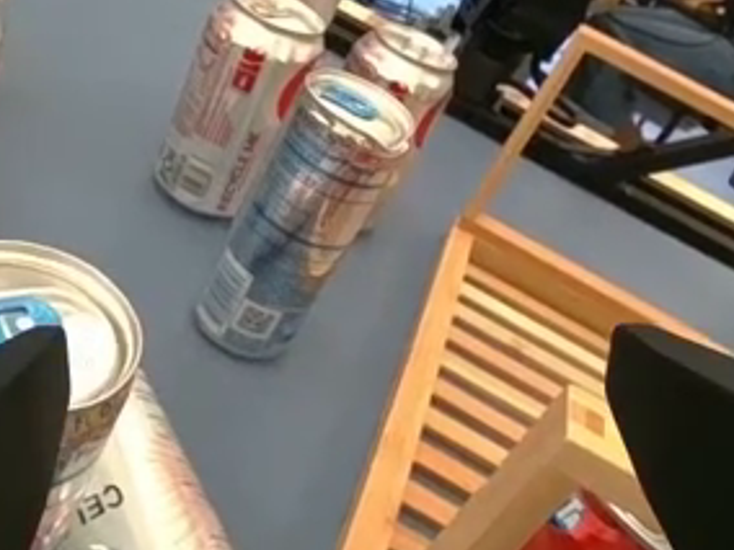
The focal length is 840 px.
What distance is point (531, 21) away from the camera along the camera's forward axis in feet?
2.336

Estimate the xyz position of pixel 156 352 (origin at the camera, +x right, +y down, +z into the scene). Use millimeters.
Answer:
(-96, 35, 375)

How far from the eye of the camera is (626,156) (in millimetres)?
763

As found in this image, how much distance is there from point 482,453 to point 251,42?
0.233 metres

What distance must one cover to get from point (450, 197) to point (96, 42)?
28.9 centimetres

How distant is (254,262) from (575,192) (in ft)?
1.492

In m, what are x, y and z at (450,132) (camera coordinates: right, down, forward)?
(0.073, -0.128, 0.756)

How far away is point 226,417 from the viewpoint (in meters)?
0.366

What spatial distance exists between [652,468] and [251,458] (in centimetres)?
27.2

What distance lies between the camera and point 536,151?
76.9 cm

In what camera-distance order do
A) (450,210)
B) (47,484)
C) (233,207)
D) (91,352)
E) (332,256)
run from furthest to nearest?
(450,210)
(233,207)
(332,256)
(91,352)
(47,484)

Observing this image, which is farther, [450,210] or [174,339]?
[450,210]

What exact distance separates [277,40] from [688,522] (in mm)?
363

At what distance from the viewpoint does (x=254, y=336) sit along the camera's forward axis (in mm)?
387

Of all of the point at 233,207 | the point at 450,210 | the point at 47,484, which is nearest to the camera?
the point at 47,484

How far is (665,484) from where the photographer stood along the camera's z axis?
0.327 feet

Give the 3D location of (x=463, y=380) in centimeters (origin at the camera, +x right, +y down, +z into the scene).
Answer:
(5.0, 5.6, 46.1)

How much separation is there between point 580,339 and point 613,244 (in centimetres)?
17.6

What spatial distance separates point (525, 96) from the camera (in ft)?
2.595

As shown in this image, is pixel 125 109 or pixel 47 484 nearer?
pixel 47 484

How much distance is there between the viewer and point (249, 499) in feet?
1.113

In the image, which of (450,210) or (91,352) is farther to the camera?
(450,210)

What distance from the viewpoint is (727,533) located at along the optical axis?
9.0 centimetres
